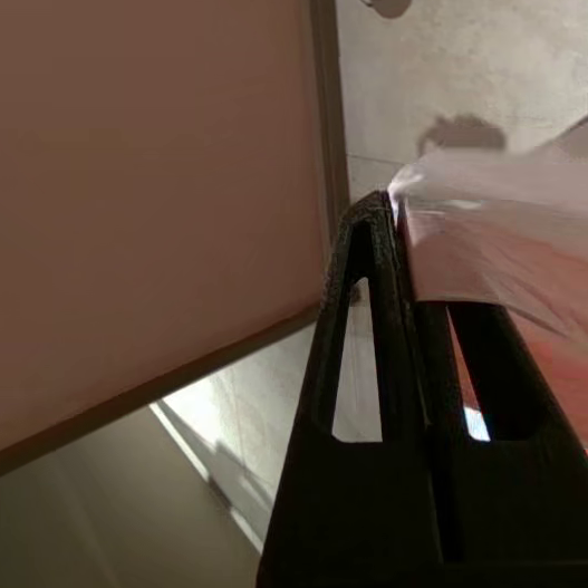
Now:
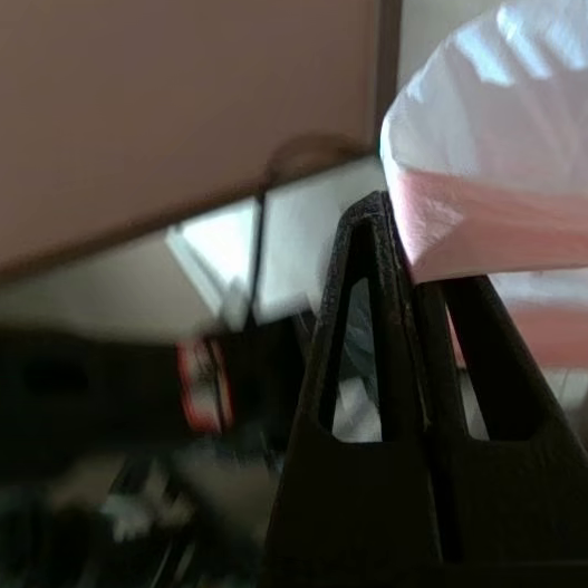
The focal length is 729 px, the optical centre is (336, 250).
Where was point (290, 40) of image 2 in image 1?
[235, 203]
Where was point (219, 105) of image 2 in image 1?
[166, 276]
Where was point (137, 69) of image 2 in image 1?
[76, 251]
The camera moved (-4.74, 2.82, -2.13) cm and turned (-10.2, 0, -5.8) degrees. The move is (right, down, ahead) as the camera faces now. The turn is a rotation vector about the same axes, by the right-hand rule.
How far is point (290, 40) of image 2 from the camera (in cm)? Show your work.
Same point in image 1: (235, 203)
Lens distortion: small
Without the rotation = (235, 203) rotated by (10.2, 0, 5.8) degrees = (244, 60)
Disparity in x = 244 − 290 = -46 px
Pixels from centre = 244 − 336 = -92 px
Depth = (focal length × move right − pixels from centre × move ahead) / disparity = (729 × (-4.74) − (-92) × (-2.13)) / (-46) = (-3455.46 − 195.96) / (-46) = -3651.42 / (-46) = 79.4 cm
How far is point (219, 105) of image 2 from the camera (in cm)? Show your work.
Same point in image 1: (166, 276)
Lens distortion: small
Without the rotation = (166, 276) rotated by (10.2, 0, 5.8) degrees = (169, 128)
Disparity in x = 169 − 219 = -50 px
Pixels from centre = 169 − 336 = -167 px
Depth = (focal length × move right − pixels from centre × move ahead) / disparity = (729 × (-4.74) − (-167) × (-2.13)) / (-50) = (-3455.46 − 355.71) / (-50) = -3811.17 / (-50) = 76.2 cm
